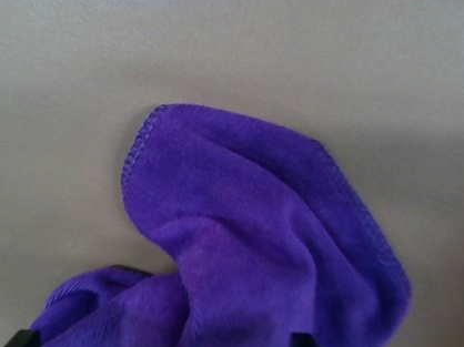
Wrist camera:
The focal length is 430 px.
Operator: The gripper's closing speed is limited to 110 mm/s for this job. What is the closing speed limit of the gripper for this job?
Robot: 110 mm/s
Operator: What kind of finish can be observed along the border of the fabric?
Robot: The border of the fabric is finished with a line of overlock-style stitching.
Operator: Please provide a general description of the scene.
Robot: A crumpled purple cloth lies on a plain greyish-beige surface. Small dark shapes, probably the tips of the gripper, appear at the bottom edge of the view.
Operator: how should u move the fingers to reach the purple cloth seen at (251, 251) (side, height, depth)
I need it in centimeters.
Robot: 3 cm to the right, 3 cm up and 1 cm forward in the hand's frame.
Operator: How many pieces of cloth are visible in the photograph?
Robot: There is one piece of cloth visible.
